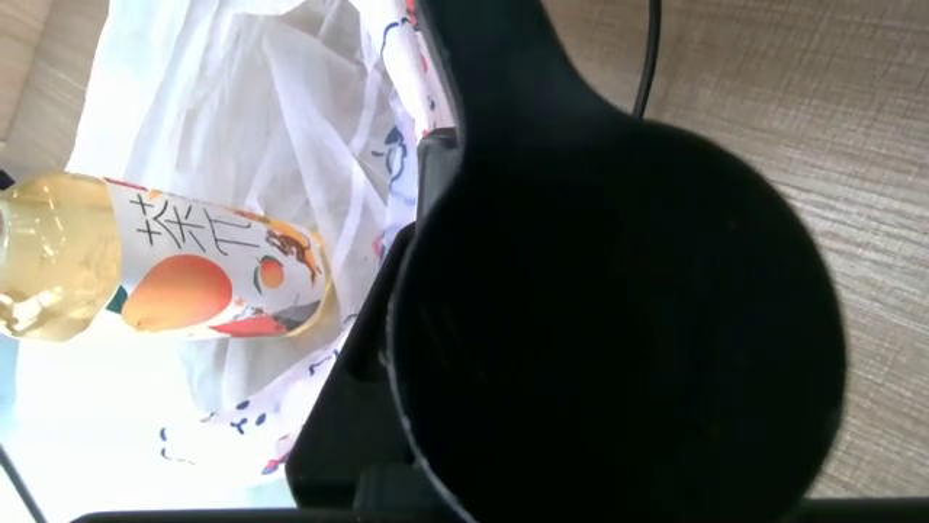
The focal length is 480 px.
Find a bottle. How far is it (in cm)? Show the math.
Pixel: (208, 270)
Endpoints: (166, 193), (166, 331)
Span in pixels = 331 - 193 = 138 px
Actual span ≈ 6.1 cm
Depth = focal length * actual span / span in pixels = 480 * 6.1 / 138 = 21.2 cm
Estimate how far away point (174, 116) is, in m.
0.294
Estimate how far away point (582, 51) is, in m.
0.227
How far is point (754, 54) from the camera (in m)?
0.193
